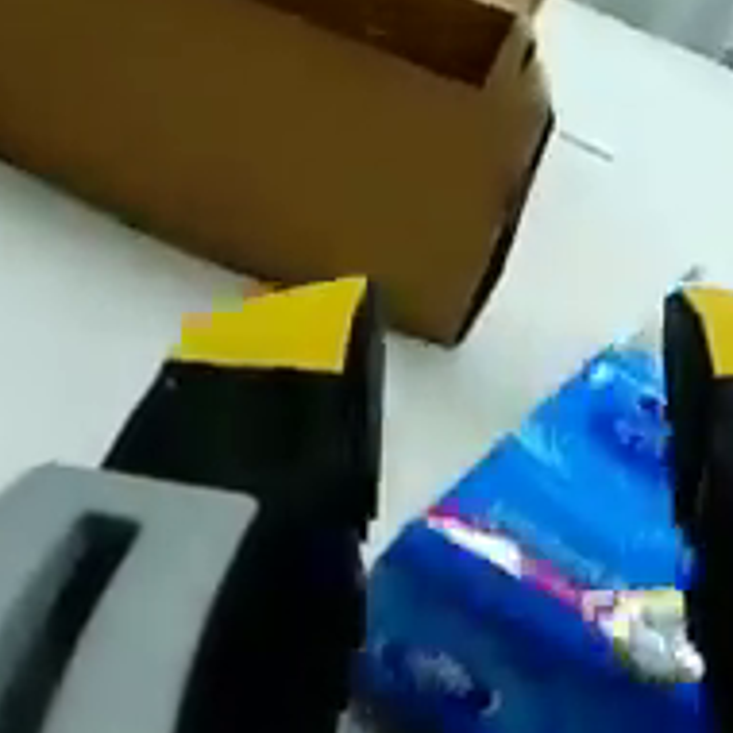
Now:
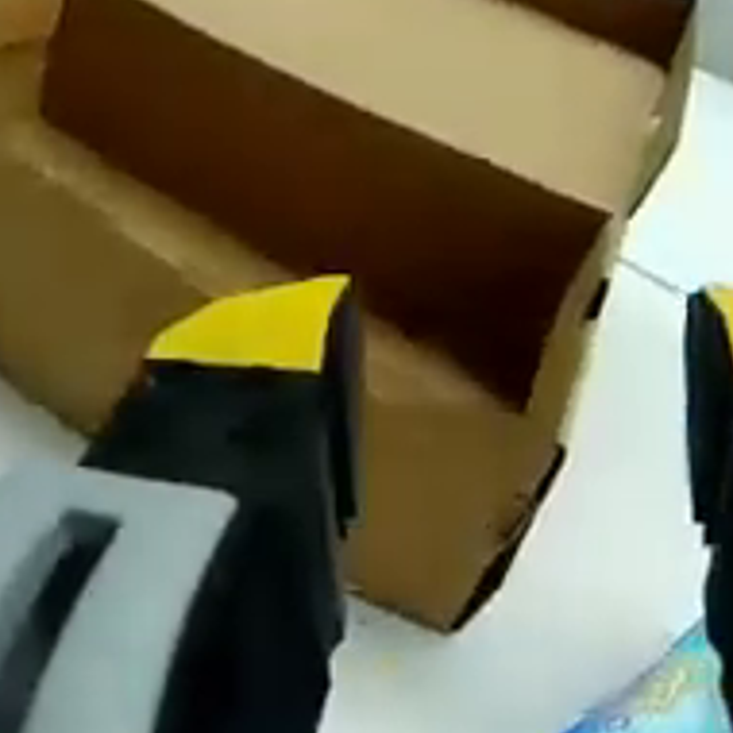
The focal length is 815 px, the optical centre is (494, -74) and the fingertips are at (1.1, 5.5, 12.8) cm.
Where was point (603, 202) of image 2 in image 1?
[509, 5]
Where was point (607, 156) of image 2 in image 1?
out of view
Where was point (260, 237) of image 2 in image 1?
[232, 28]
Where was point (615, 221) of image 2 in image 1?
[521, 18]
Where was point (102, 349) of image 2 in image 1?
[102, 117]
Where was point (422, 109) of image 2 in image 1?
out of view
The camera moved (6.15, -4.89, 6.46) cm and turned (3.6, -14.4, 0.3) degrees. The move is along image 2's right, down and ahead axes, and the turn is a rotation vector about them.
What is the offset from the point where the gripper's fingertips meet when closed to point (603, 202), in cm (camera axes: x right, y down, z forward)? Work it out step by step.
Match in image 1: (509, 5)
Lens distortion: too large to triangulate
Depth by eye ≈ 31.4 cm
Right of the camera ≈ 4.4 cm
Down from the camera ≈ 11.2 cm
From the fingertips = (right, down, depth) − fingertips = (4.4, 11.2, 31.4) − (1.1, 5.5, 12.8) = (3.3, 5.7, 18.6) cm
Between the fingers? no
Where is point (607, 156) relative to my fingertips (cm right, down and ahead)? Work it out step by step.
Match in image 1: out of view, so can't triangulate
Depth by eye ≈ 34.5 cm
Right of the camera ≈ 5.0 cm
Down from the camera ≈ 10.1 cm
From the fingertips = (right, down, depth) − fingertips = (5.0, 10.1, 34.5) − (1.1, 5.5, 12.8) = (3.9, 4.6, 21.7) cm
Between the fingers? no
